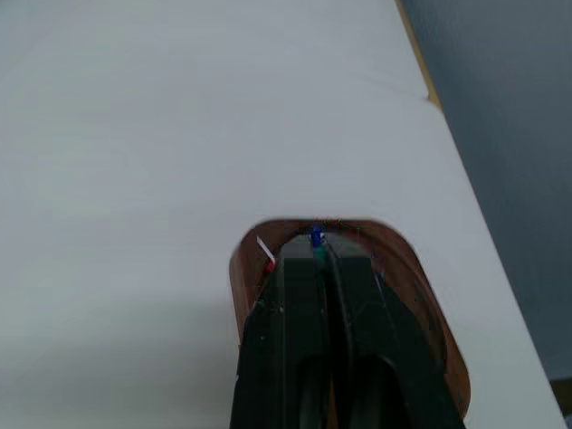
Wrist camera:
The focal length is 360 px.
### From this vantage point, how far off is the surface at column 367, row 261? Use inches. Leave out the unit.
3

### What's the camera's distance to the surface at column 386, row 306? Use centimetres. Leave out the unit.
6

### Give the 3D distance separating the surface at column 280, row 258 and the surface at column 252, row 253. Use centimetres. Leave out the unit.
6

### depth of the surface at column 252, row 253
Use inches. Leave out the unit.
5

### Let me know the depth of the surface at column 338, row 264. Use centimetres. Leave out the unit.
7

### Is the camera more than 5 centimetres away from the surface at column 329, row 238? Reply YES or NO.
YES.

